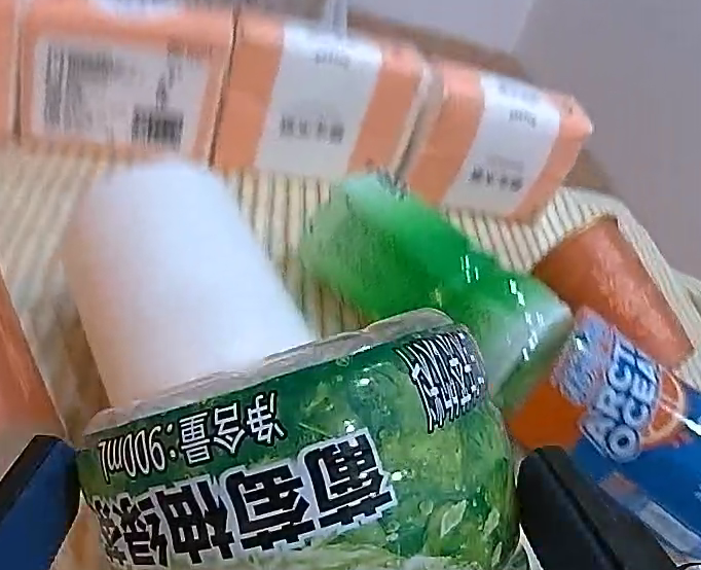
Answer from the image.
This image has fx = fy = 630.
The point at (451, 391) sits 101 mm from the camera.
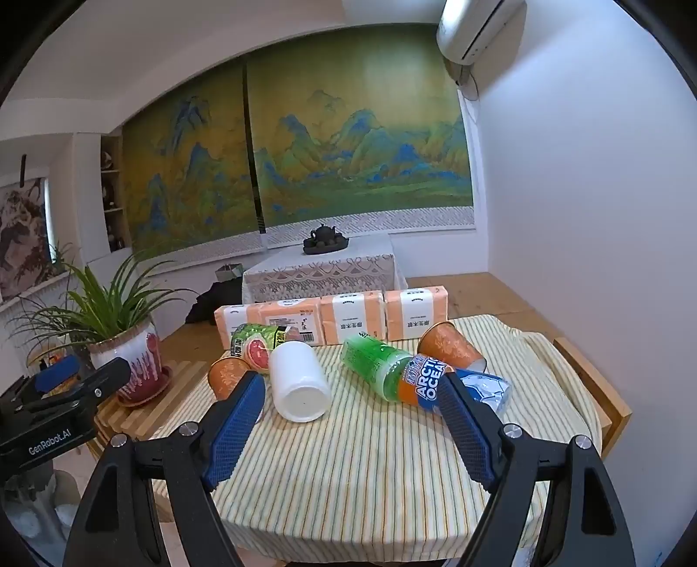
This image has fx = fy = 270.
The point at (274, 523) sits 183 mm from the camera.
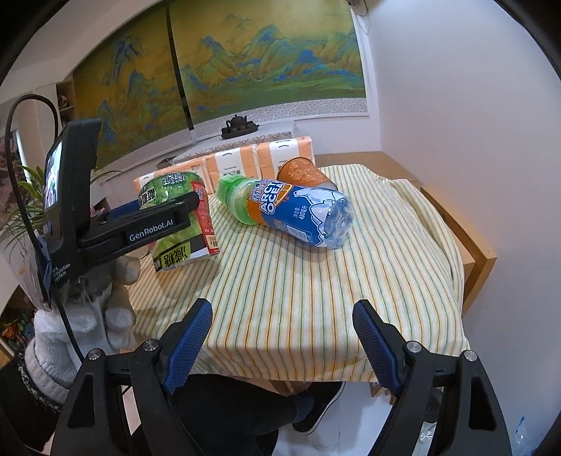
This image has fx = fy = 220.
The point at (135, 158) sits 1723 mm from the camera.
